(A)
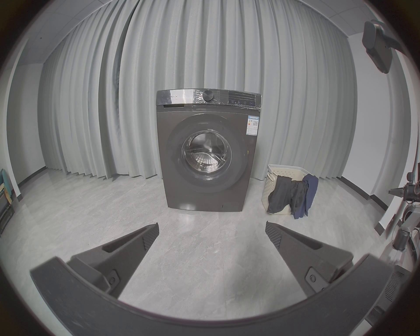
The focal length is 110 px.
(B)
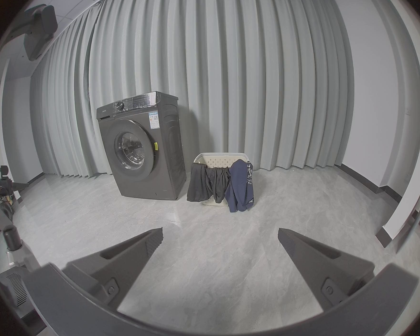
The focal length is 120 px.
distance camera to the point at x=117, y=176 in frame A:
1.28 m
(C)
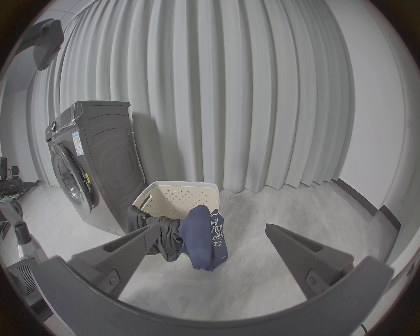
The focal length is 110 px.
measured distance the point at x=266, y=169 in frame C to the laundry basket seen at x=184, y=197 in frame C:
0.75 m
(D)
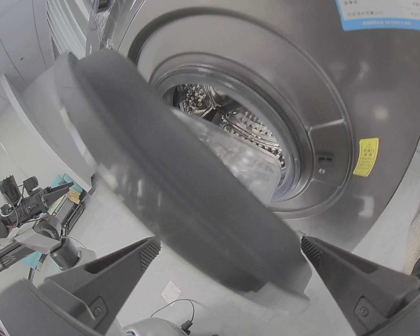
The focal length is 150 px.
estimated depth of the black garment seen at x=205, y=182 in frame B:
0.80 m
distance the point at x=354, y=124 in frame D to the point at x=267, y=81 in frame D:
0.09 m
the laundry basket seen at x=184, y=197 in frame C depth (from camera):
0.64 m
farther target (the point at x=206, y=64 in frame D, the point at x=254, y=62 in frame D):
the point at x=206, y=64 in frame D
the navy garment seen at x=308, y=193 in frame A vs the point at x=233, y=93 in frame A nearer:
the point at x=233, y=93 in frame A
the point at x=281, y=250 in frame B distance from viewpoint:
0.54 m
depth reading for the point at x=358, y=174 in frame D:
0.12 m
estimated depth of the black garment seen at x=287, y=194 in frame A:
0.68 m
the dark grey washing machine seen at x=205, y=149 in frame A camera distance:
0.66 m
